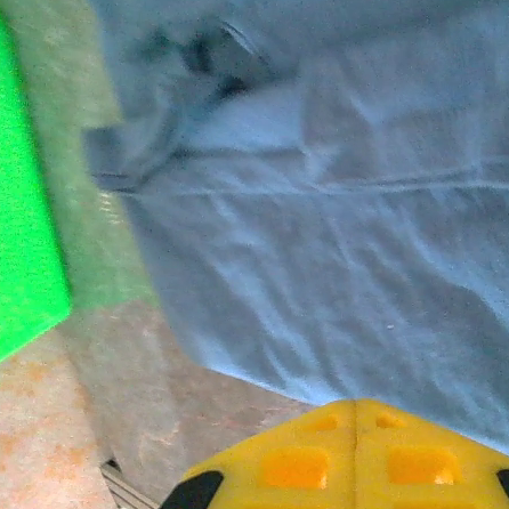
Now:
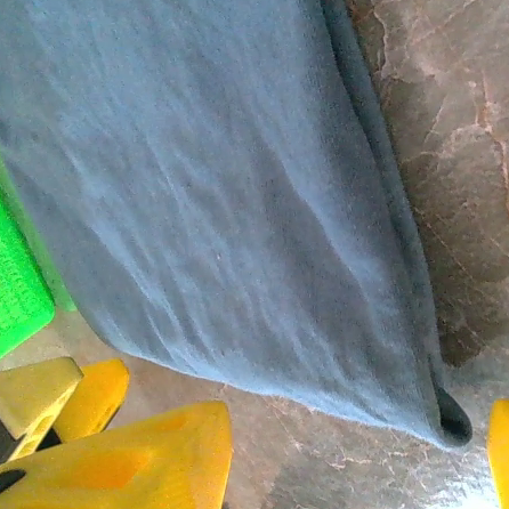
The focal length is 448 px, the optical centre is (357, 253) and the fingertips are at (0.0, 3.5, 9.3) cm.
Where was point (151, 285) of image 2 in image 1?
[286, 328]
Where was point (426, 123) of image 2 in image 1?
out of view
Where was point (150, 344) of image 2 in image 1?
[262, 371]
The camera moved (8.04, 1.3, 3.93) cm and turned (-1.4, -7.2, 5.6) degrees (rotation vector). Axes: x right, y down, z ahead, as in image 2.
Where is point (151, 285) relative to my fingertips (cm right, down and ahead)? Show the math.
Match in image 1: (286, 328)
Lens distortion: small
With the camera's turn undone = (286, 328) rotated by (1.4, 7.2, -5.6) degrees = (350, 320)
Parallax in x = 350 - 151 = 199 px
Pixels from centre = 350 - 357 = -7 px
Depth = (focal length * move right - pixels from centre * move ahead) / parallax = (448 * 8.04 - (-7) * 3.93) / 199 = (3601.92 - (-27.51)) / 199 = 3629.43 / 199 = 18.2 cm
Right of the camera = (x - centre x) * depth / focal length = (151 - 357) * 18.2 / 448 = -8.4 cm
Down from the camera = (y - centre y) * depth / focal length = (285 - 253) * 18.2 / 448 = 1.3 cm
From the fingertips = (right, down, depth) - fingertips = (-8.4, 1.3, 18.2) - (0.0, 3.5, 9.3) = (-8.4, -2.2, 8.9) cm
Between the fingers? no
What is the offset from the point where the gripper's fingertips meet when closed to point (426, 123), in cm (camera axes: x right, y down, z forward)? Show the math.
Match in image 1: out of view, so can't triangulate
Depth ~ 9.3 cm
Right of the camera = (x - centre x) * depth / focal length = (426 - 357) * 9.3 / 448 = 1.4 cm
Down from the camera = (y - centre y) * depth / focal length = (123 - 253) * 9.3 / 448 = -2.7 cm
From the fingertips = (right, down, depth) - fingertips = (1.4, -2.7, 9.3) - (0.0, 3.5, 9.3) = (1.4, -6.2, 0.0) cm
Between the fingers? no
